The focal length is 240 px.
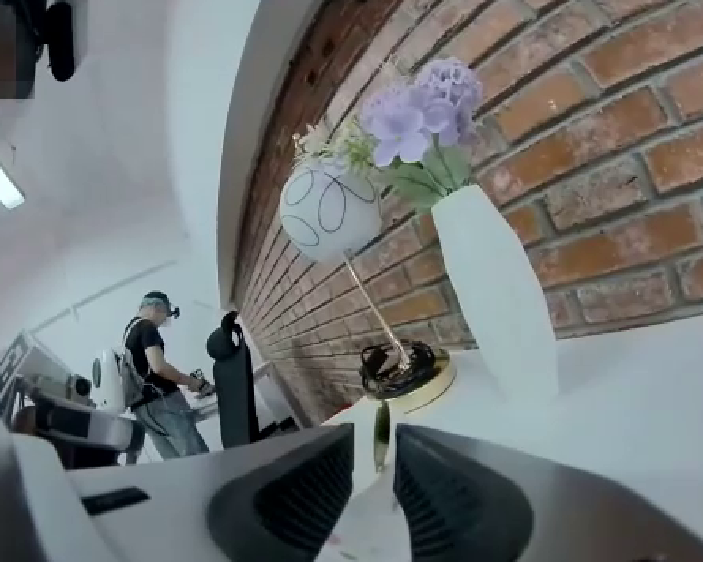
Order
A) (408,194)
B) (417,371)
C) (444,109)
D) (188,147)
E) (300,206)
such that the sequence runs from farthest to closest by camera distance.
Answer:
(188,147), (417,371), (300,206), (408,194), (444,109)

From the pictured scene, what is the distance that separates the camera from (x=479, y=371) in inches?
11.41

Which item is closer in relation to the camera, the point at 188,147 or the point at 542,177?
the point at 542,177

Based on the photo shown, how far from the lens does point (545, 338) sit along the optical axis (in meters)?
0.16

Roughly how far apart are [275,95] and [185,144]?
814 millimetres

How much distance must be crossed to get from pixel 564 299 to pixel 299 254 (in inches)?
27.17

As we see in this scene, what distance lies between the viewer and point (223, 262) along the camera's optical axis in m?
1.35

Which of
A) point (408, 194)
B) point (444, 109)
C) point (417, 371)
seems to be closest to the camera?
point (444, 109)

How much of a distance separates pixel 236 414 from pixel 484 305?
1.00 metres

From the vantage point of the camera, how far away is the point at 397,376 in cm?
32.1

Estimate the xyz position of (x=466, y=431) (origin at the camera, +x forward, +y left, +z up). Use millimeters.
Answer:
(195, -116, -151)

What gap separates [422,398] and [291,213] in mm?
281

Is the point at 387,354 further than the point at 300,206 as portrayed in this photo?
Yes

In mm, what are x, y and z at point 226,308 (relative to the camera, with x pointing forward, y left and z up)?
(2372, 1315, -268)

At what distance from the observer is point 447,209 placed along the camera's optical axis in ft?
0.62

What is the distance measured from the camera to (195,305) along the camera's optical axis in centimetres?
225.1

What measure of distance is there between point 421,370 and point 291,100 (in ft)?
2.14

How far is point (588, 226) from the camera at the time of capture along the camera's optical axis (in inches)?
7.50

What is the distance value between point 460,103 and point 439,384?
0.30m

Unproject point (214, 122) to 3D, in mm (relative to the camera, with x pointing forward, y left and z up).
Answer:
(573, 386, 449)

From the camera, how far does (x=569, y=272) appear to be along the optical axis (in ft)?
0.72

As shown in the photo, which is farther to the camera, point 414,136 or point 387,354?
point 387,354

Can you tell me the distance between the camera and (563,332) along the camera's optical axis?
23.9 centimetres
